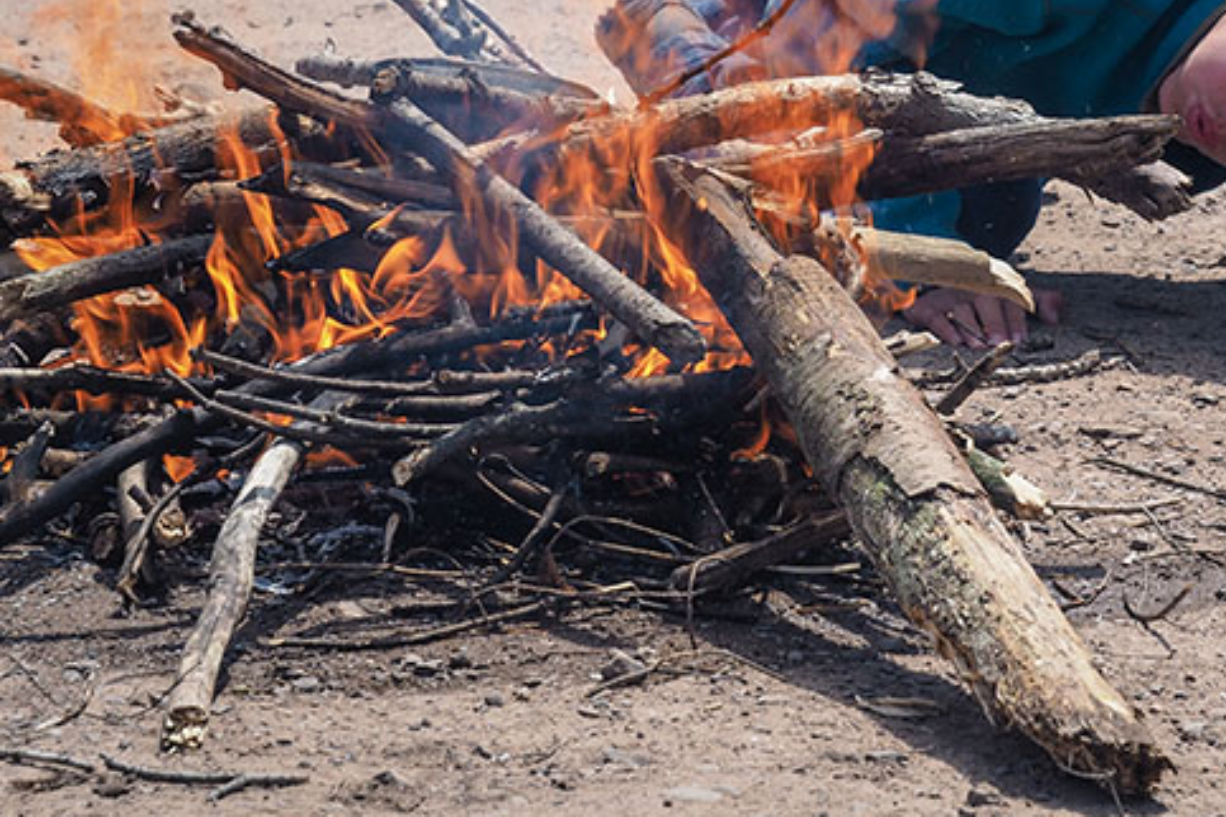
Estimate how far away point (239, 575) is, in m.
4.477
